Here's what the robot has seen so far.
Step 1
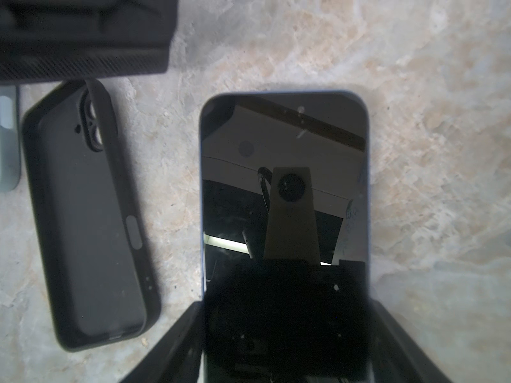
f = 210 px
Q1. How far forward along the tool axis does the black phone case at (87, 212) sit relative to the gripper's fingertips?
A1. Roughly 2.4in ahead of the tips.

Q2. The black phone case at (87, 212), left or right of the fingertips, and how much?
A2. From here, 5.0in to the left.

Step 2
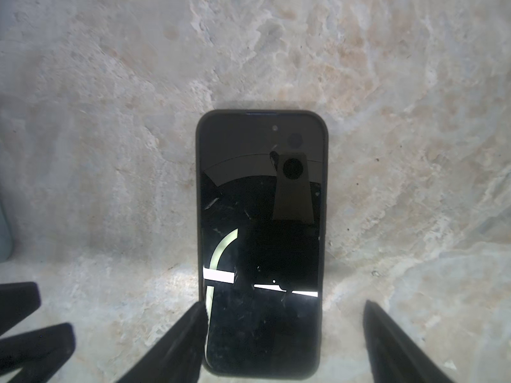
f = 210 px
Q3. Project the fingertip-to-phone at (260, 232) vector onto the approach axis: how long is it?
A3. 1.8in in the pointing direction.

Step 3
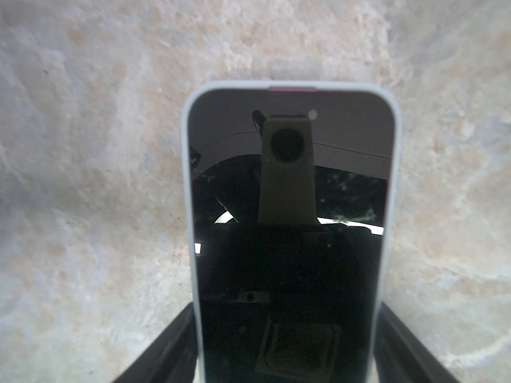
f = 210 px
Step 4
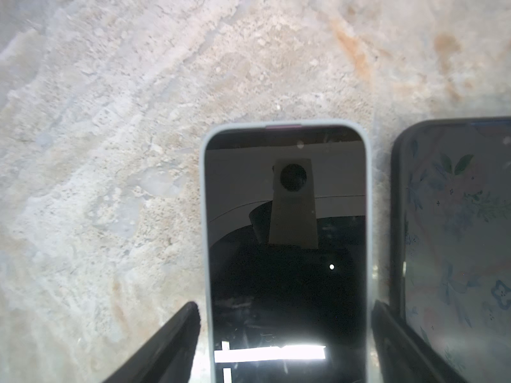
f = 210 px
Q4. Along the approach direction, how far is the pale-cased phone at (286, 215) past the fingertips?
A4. 0.7in from the fingertips.

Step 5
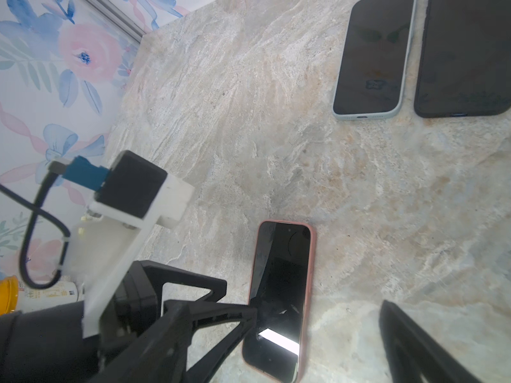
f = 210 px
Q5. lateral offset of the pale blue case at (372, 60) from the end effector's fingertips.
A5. 4.0in to the right, more or less.

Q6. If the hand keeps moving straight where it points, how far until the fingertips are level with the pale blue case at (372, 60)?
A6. Approx. 8.5in.

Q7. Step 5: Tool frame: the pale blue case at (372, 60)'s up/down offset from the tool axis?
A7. Jog 4.1in up.

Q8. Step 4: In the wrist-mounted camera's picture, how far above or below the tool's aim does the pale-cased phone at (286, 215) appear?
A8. The pale-cased phone at (286, 215) is 1.5in up.

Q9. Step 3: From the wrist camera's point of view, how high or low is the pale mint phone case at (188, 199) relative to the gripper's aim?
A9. Offset is 1.8in up.

